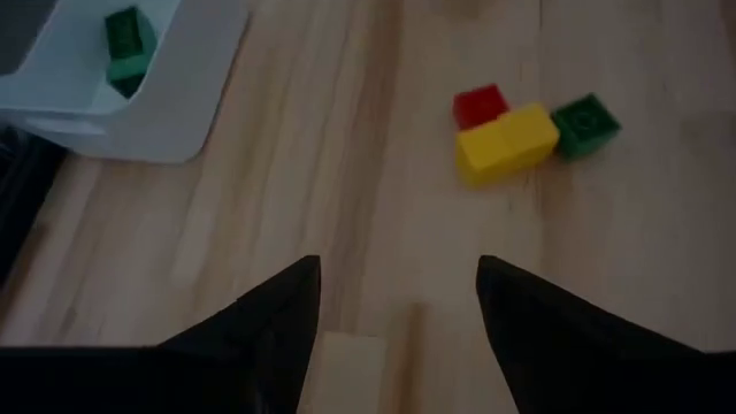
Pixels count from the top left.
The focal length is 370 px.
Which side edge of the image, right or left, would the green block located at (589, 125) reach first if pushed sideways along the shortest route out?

Right.

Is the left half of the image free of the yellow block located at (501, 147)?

Yes.

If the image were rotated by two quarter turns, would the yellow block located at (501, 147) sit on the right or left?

Left.

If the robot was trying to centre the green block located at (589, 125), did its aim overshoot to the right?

No.

